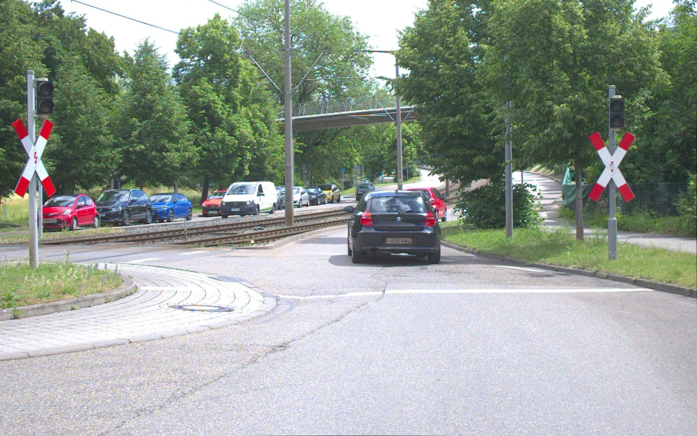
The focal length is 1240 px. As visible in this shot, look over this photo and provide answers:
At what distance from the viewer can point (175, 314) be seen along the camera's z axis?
14.5 metres

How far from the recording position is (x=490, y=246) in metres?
28.0

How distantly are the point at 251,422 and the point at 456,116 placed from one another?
27434 millimetres

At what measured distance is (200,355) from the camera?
1132 centimetres

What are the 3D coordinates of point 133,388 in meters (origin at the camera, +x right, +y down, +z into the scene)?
(-1.62, 1.33, 9.50)

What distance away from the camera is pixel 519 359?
11.3 meters

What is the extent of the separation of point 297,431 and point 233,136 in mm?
70321

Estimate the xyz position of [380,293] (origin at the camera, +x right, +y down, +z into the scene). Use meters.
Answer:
(0.51, 1.17, 18.34)

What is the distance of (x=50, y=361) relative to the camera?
427 inches

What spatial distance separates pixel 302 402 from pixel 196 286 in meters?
9.62

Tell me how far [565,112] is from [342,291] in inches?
336

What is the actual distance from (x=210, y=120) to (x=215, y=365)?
68509 mm

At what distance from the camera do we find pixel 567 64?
27.9m

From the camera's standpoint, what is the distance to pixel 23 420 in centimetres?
817

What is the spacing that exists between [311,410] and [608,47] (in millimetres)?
18724

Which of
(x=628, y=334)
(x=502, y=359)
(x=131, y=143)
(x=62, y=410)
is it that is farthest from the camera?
(x=131, y=143)

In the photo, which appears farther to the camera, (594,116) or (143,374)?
(594,116)

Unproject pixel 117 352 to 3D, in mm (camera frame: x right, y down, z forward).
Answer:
(-2110, 1269, 11470)

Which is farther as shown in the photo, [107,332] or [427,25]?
[427,25]

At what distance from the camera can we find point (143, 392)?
9290 mm

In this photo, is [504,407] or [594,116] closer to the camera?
[504,407]

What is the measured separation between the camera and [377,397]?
926 centimetres

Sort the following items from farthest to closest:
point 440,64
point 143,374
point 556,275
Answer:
point 440,64
point 556,275
point 143,374
